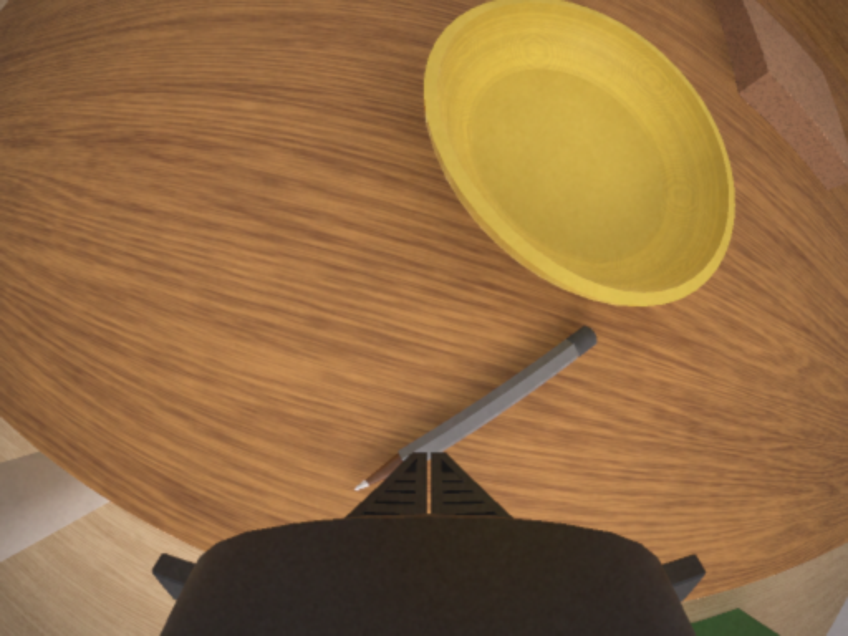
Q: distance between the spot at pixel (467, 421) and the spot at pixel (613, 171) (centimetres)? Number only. 13
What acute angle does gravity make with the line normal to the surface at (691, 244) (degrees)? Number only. 60
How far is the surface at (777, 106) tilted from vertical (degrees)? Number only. 0
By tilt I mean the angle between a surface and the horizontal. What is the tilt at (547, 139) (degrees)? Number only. 0
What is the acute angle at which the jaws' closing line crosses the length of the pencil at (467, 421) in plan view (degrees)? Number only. 32
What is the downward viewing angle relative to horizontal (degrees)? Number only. 83
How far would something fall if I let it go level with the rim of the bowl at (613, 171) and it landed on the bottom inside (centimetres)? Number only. 3
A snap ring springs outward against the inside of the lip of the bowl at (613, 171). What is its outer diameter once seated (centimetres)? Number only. 14
